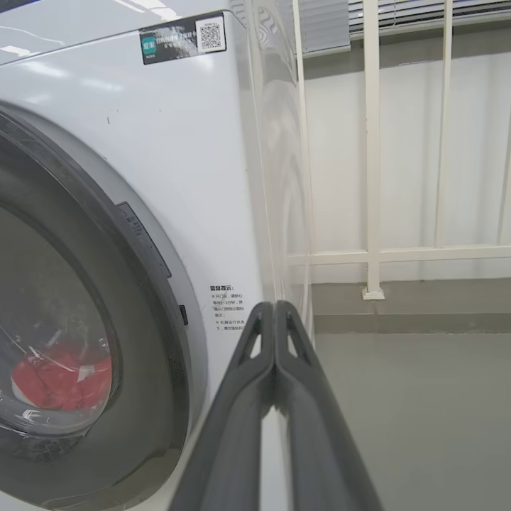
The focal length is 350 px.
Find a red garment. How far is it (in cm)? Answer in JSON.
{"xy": [65, 384], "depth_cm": 46.8}
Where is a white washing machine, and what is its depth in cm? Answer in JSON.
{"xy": [59, 210], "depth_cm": 26.7}
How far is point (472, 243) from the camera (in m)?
1.204
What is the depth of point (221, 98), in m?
0.252
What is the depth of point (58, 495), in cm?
41.1
